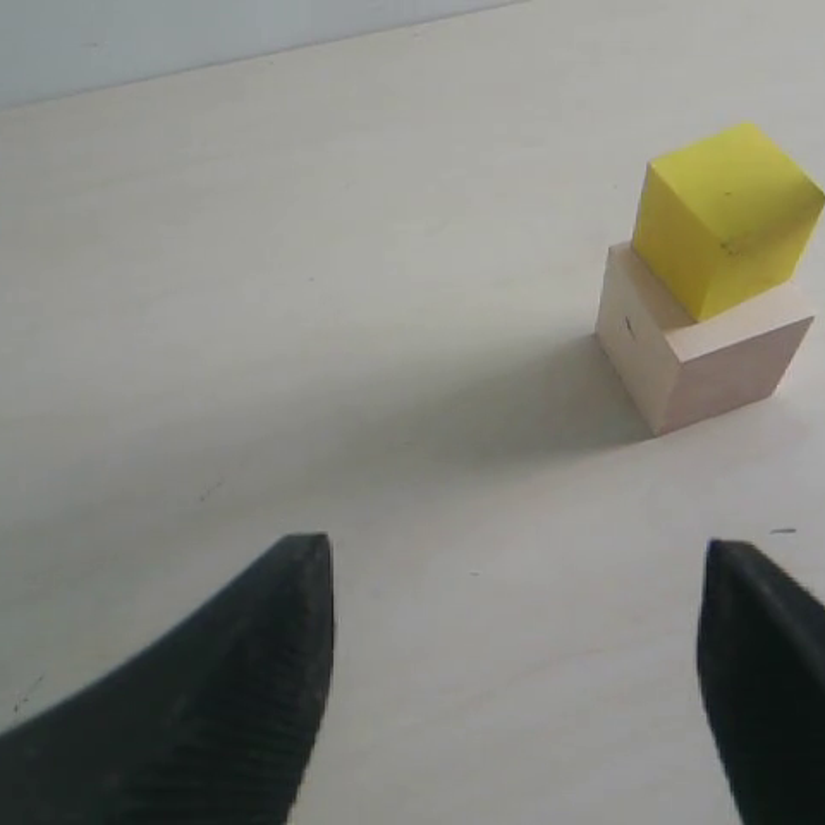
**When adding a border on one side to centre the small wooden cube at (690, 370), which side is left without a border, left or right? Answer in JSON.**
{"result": "left"}

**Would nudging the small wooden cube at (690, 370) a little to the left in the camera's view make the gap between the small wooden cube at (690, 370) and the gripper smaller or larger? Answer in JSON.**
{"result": "smaller"}

